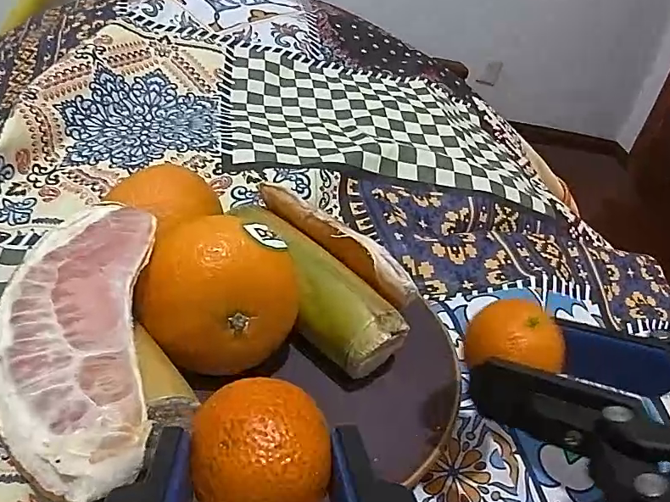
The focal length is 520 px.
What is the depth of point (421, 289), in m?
0.280
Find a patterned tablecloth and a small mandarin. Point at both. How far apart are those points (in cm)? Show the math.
Patterned tablecloth: at (304, 102), depth ≈ 42.2 cm
Small mandarin: at (262, 453), depth ≈ 10.6 cm
Difference across the image ≈ 21.1 cm
Depth difference = 42.2 − 10.6 = 31.6 cm
Total distance = √(difference across the image² + depth difference²) = √(21.1² + 31.6²) = 38.0 cm
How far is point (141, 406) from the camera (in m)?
0.146
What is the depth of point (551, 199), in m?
0.392
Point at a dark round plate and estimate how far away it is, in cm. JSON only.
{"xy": [420, 394], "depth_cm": 20.1}
